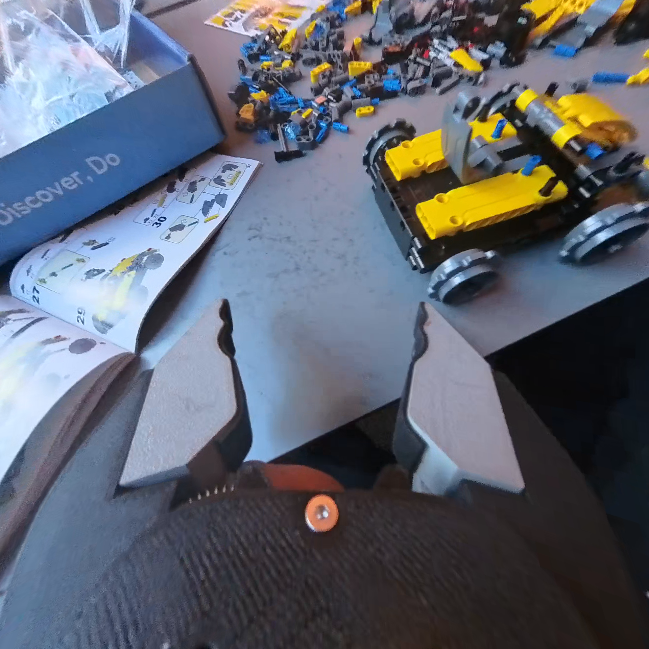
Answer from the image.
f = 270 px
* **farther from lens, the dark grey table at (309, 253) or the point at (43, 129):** the point at (43, 129)
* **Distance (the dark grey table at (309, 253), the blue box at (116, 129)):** 6.3 inches
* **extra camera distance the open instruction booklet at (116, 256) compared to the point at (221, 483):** 5.2 inches
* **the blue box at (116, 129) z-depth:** 7.6 inches
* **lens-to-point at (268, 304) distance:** 7.2 inches
